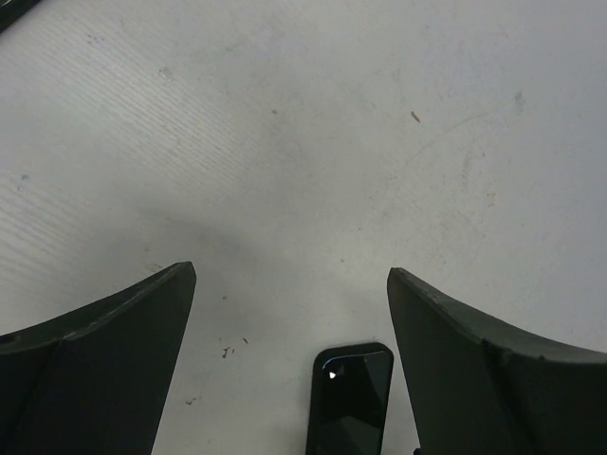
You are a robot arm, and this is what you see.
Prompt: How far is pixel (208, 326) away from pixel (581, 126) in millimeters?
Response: 436 mm.

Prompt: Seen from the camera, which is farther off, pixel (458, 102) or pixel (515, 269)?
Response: Pixel (515, 269).

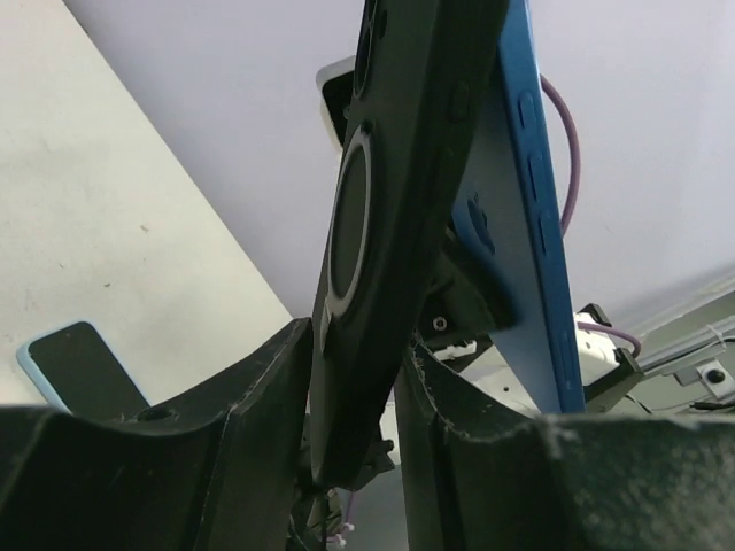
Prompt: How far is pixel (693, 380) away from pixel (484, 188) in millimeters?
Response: 809 mm.

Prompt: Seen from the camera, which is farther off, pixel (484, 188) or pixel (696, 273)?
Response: Pixel (696, 273).

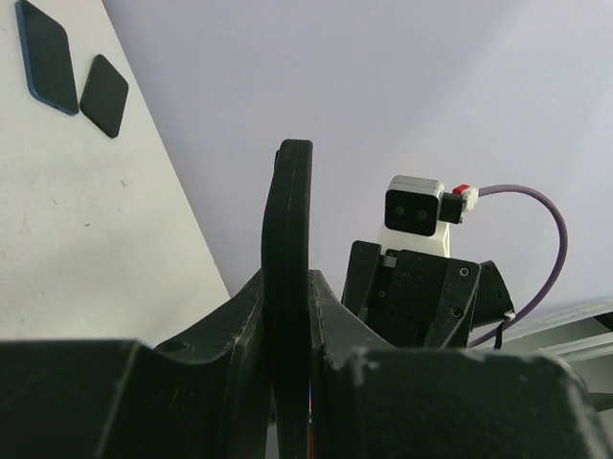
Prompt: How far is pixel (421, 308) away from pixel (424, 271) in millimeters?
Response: 28 mm.

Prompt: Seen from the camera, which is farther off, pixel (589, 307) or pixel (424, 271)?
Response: Pixel (589, 307).

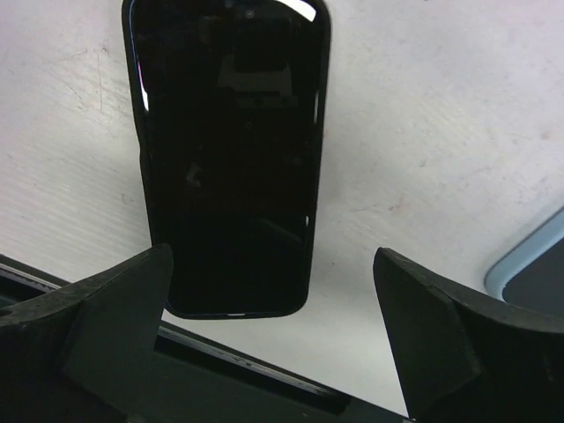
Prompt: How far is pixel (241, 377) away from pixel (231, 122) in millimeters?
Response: 163 mm.

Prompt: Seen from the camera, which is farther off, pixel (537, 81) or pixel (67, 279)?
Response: Pixel (67, 279).

